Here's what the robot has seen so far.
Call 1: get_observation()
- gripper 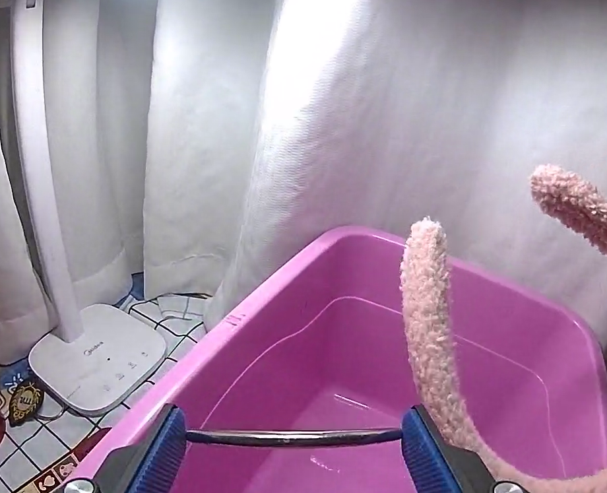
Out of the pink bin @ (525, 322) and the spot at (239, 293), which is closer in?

The pink bin @ (525, 322)

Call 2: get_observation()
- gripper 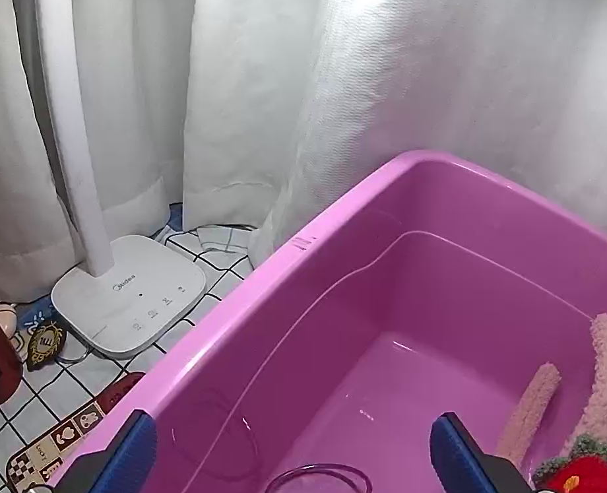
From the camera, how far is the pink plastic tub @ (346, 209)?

Approx. 21.7 cm

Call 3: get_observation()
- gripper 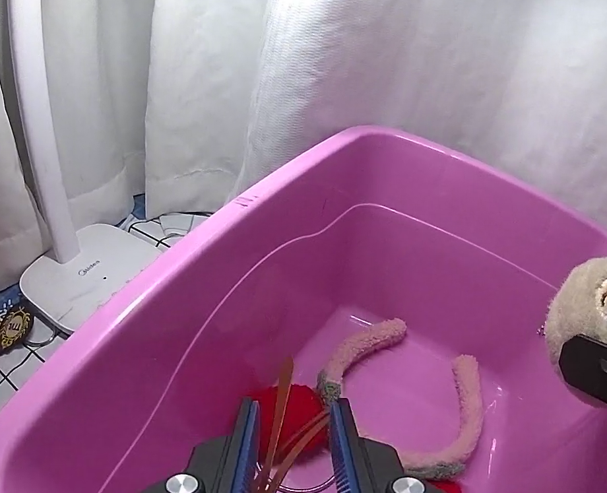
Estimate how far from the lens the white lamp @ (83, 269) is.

Approx. 38.4 cm

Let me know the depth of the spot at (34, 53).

Approx. 25.5 cm

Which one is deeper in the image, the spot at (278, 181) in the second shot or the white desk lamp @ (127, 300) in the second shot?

The spot at (278, 181) in the second shot

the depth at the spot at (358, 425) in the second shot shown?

Approx. 30.4 cm

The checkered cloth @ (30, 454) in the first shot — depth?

Approx. 29.2 cm

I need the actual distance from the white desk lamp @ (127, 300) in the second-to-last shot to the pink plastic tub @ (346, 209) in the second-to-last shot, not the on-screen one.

Approx. 26.0 cm

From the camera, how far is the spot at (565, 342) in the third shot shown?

Approx. 12.4 cm

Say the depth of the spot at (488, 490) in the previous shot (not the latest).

Approx. 7.0 cm

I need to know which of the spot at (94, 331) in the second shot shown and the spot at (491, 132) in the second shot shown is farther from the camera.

The spot at (94, 331) in the second shot shown

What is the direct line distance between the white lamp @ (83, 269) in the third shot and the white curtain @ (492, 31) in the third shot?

Approx. 44.4 cm

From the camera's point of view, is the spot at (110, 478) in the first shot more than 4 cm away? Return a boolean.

True

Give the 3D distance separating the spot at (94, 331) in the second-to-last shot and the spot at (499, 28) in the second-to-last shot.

Approx. 42.3 cm

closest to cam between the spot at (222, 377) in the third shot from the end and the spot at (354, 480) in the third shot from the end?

The spot at (222, 377) in the third shot from the end

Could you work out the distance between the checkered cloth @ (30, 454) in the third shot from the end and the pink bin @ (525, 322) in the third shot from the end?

Approx. 48.1 cm

